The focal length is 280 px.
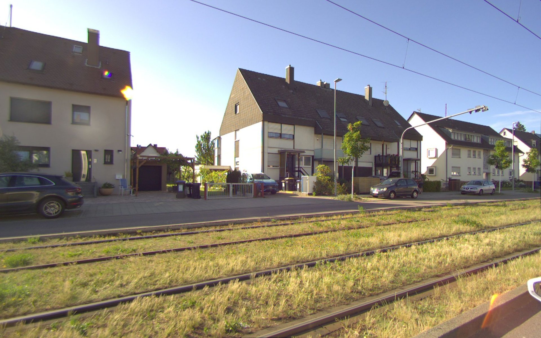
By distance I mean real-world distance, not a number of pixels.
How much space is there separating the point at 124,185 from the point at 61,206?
9.06 metres

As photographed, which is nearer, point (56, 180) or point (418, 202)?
point (56, 180)

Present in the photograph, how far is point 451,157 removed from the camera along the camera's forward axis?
136 feet

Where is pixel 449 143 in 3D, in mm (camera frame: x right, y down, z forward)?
(26135, -3957, 41090)

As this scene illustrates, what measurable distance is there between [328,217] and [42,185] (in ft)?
32.8

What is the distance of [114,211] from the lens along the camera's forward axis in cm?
1101

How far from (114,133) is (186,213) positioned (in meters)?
12.0

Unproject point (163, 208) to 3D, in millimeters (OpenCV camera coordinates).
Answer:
(-4860, 1584, 12383)

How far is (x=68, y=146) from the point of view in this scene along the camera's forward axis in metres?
17.8

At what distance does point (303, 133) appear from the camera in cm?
2769

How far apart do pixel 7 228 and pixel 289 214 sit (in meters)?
8.21

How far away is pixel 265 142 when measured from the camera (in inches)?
999

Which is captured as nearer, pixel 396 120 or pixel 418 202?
pixel 418 202

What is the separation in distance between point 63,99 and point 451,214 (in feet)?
72.0

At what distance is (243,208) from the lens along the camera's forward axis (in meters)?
12.5

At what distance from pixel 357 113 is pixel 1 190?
32410 millimetres

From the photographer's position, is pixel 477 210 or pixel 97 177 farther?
pixel 97 177

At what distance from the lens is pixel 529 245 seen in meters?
5.84

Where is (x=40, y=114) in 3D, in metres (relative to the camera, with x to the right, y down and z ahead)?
(-14.39, -3.38, 17.23)

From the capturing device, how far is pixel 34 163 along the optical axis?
1434 centimetres

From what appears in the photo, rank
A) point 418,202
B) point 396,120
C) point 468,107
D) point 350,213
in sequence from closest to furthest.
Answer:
point 350,213 < point 418,202 < point 468,107 < point 396,120

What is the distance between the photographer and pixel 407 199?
56.9 ft

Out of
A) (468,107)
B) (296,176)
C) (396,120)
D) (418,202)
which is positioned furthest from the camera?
(396,120)
